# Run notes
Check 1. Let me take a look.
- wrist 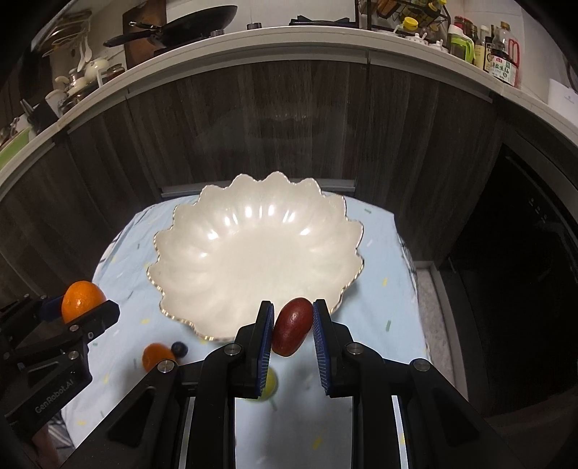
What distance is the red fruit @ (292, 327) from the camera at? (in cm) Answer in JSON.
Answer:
{"answer_cm": 10.5}
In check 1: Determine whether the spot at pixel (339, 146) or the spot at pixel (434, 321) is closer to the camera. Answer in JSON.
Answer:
{"answer": "spot at pixel (339, 146)"}
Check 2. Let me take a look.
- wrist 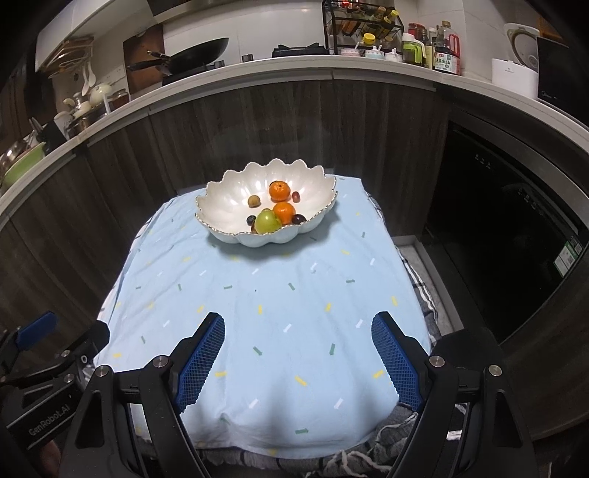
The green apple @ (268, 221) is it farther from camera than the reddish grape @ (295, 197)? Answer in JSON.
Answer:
{"answer": false}
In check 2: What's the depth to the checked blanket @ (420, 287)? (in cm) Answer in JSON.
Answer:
{"answer_cm": 31.7}
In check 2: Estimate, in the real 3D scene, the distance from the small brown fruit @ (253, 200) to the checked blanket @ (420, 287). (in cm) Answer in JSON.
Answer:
{"answer_cm": 37.2}
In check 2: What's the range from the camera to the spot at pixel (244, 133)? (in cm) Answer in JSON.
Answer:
{"answer_cm": 62.4}
